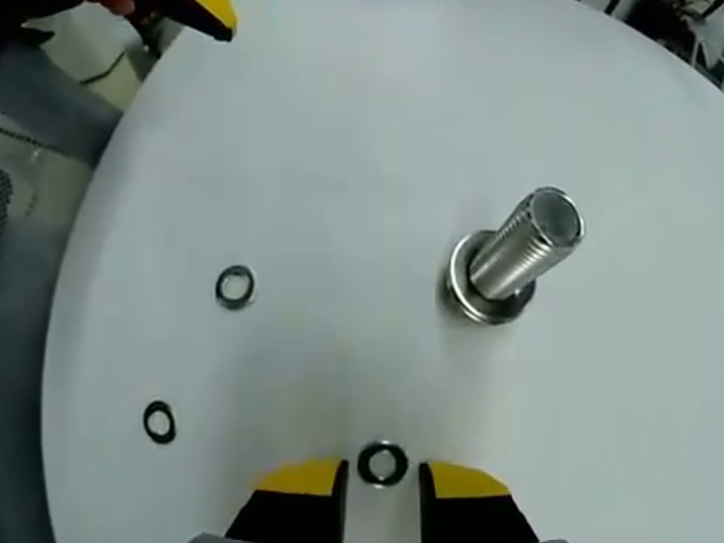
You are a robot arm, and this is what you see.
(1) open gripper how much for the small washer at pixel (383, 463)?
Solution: ~1.9 centimeters
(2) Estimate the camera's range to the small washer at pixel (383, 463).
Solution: ~12.3 centimeters
